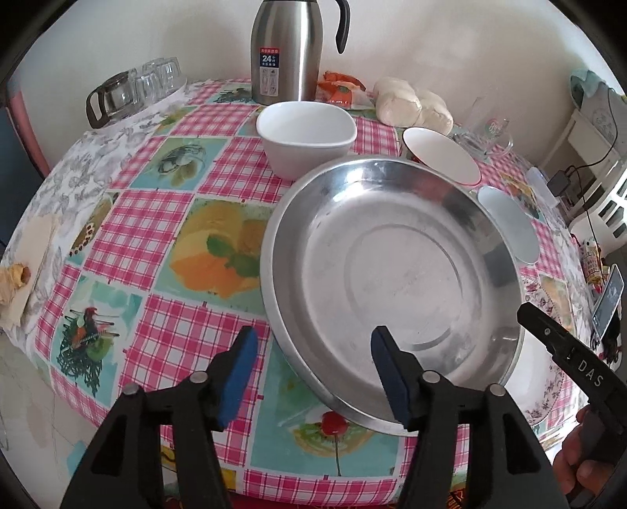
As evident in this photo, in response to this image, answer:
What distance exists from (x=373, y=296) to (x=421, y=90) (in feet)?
1.44

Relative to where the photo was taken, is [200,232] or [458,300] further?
[200,232]

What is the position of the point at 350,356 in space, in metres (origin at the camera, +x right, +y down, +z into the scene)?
(0.026, 0.061, 0.159)

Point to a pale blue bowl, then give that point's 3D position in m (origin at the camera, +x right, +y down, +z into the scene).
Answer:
(508,225), at (0.263, -0.059, 0.240)

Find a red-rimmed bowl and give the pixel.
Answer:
(441, 159)

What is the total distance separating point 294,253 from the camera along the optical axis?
17.9 cm

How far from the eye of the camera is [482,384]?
0.441 ft

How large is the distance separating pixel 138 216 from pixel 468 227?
1.198 ft

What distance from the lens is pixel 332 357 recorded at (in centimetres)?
15.6

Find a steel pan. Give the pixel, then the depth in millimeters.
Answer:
[392, 282], 187 millimeters

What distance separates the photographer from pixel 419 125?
34.3cm

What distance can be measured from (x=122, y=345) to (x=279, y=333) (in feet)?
0.52

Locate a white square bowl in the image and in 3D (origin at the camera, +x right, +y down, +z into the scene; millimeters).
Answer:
(306,137), at (-8, -178, 291)

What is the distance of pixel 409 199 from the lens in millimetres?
218

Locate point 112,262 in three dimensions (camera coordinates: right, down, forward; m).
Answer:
(-0.220, -0.008, 0.197)

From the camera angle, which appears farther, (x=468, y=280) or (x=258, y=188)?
(x=258, y=188)

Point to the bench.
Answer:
[597,212]

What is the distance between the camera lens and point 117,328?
0.17 meters

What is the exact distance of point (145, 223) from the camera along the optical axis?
0.22m

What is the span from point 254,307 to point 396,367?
0.462 feet

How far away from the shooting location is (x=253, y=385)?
165 millimetres

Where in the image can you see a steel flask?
(286, 51)

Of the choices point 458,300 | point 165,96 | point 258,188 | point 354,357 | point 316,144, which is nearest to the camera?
point 354,357
